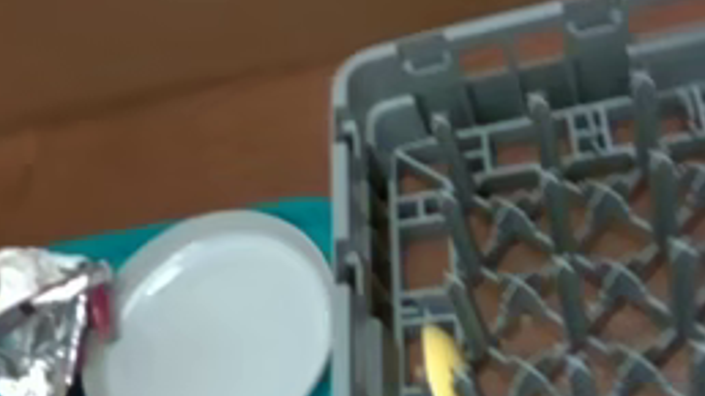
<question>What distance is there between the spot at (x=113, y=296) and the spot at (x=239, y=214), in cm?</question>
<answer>10.8 cm</answer>
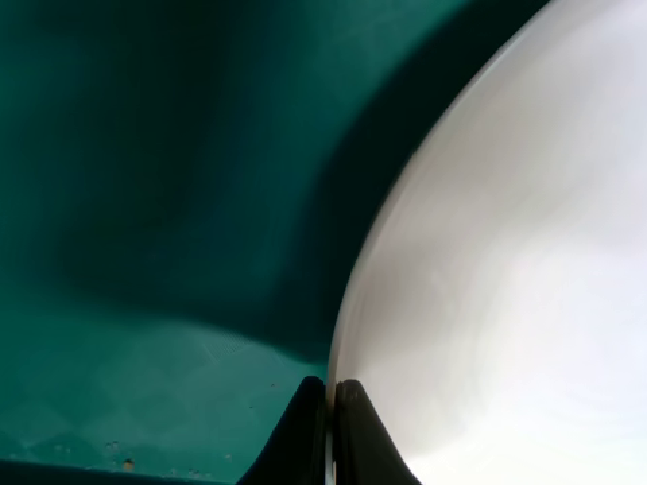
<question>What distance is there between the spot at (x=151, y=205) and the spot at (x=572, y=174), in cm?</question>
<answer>8.9 cm</answer>
